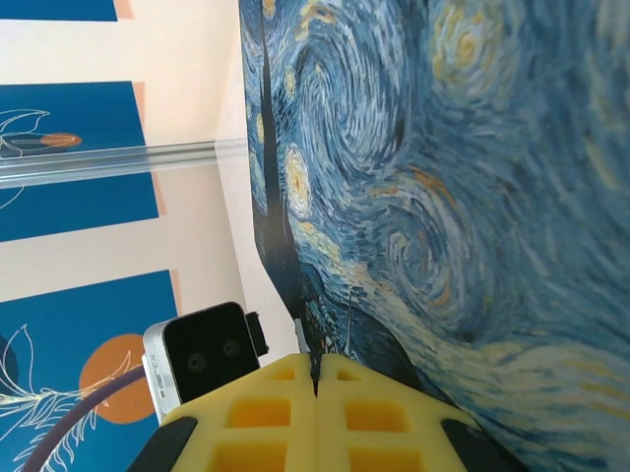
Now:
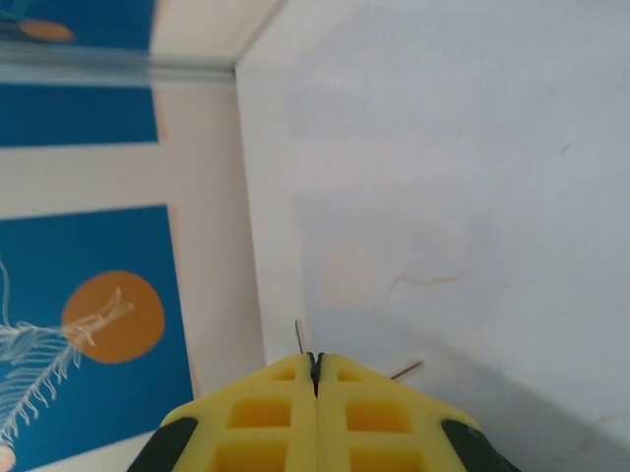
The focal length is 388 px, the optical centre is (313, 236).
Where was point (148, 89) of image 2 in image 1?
[148, 173]
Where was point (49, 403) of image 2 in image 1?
[68, 467]
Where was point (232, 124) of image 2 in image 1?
[223, 193]
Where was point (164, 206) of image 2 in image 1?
[167, 272]
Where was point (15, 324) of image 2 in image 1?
[39, 391]
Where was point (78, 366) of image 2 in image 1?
[93, 428]
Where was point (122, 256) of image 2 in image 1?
[131, 320]
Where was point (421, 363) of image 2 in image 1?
hidden
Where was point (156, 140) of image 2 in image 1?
[156, 215]
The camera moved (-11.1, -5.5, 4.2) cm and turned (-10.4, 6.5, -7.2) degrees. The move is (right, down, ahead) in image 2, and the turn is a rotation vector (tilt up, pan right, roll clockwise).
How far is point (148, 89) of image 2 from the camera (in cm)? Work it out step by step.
In image 1: (148, 173)
Lens distortion: small
Corrected for the turn = (148, 173) rotated by (10.4, -6.5, 7.2) degrees = (97, 66)
Disparity in x = 97 − 148 = -51 px
Pixels from centre = 97 − 313 = -216 px
Depth = (focal length × move right − pixels from centre × move ahead) / disparity = (388 × (-11.1) − (-216) × 4.2) / (-51) = (-4306.8 − (-907.2)) / (-51) = -3399.6 / (-51) = 66.7 cm
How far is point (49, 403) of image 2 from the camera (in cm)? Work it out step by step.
In image 1: (68, 467)
Lens distortion: small
Corrected for the turn = (68, 467) rotated by (10.4, -6.5, 7.2) degrees = (2, 361)
Disparity in x = 2 − 49 = -47 px
Pixels from centre = 2 − 313 = -311 px
Depth = (focal length × move right − pixels from centre × move ahead) / disparity = (388 × (-11.1) − (-311) × 4.2) / (-47) = (-4306.8 − (-1306.2)) / (-47) = -3000.6 / (-47) = 63.8 cm
